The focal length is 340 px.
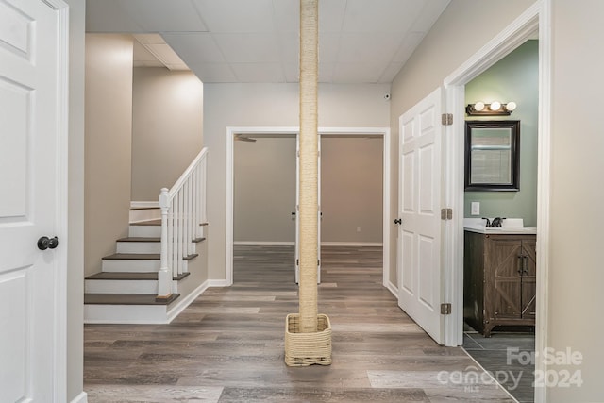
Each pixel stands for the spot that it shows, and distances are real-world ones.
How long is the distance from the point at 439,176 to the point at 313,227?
1.14m

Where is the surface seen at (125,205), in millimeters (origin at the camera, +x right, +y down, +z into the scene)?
(-2113, 45, 4094)

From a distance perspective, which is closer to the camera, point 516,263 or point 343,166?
point 516,263

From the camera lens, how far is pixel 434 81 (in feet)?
9.78

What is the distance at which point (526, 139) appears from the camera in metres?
3.34

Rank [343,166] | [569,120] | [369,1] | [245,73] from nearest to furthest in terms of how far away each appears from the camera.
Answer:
[569,120], [369,1], [245,73], [343,166]

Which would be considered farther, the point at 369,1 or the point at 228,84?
the point at 228,84

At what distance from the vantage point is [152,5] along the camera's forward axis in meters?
2.72

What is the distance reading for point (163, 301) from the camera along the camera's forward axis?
3143mm

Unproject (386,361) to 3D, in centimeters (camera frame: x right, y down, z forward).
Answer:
(59, 112, 240)

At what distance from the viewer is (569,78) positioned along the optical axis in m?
1.45

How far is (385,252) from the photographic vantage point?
4.63 metres

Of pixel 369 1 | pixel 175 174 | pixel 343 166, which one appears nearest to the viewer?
pixel 369 1

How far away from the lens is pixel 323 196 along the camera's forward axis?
8.54m

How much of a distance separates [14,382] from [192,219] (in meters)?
2.62

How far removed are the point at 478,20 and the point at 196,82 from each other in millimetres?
4530

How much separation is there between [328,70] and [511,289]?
2.94 metres

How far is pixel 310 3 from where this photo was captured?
2.33 metres

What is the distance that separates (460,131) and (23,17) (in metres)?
2.71

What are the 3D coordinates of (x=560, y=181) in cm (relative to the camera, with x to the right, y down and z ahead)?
(114, -9, 151)

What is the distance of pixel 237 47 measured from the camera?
348 centimetres

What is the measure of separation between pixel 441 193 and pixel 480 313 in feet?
3.68

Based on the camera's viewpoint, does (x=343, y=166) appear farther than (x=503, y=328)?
Yes
